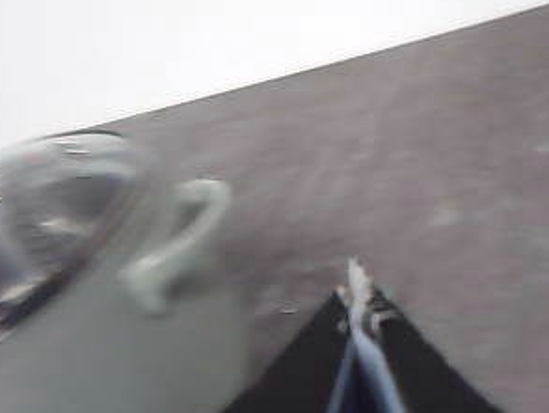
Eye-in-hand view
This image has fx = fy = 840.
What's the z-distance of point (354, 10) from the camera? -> That's 82.3 centimeters.
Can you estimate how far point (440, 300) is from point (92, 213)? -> Somewhere around 19.5 centimeters.
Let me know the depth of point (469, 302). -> Approximately 43.9 centimeters.
